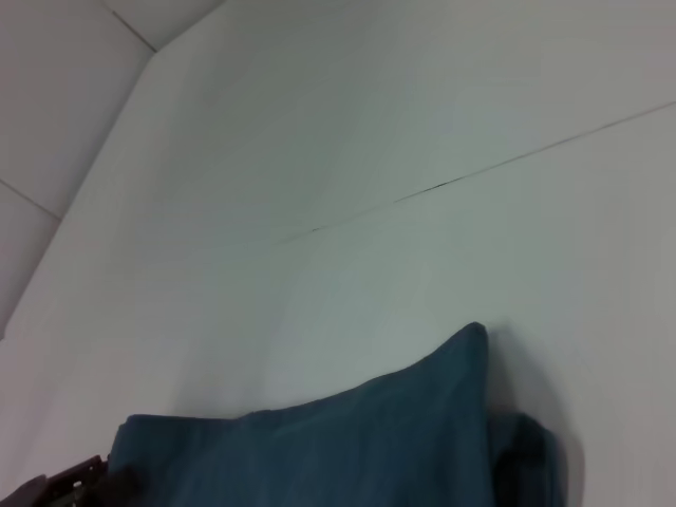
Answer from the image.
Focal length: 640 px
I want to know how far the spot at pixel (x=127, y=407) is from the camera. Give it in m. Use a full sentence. The spot at pixel (x=127, y=407) sits 0.534 m from the camera.
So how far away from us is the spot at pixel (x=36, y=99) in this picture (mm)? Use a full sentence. From the lens, the spot at pixel (x=36, y=99) is about 1001 mm away.
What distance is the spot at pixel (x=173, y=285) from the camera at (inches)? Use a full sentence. Measured from the camera, the spot at pixel (x=173, y=285) is 24.0 in away.
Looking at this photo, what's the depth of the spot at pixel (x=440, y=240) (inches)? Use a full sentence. The spot at pixel (x=440, y=240) sits 15.7 in from the camera.
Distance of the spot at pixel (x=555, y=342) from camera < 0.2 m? No.
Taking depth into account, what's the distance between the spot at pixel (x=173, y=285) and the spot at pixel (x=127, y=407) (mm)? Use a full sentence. The segment joining the spot at pixel (x=173, y=285) and the spot at pixel (x=127, y=407) has a length of 124 mm.
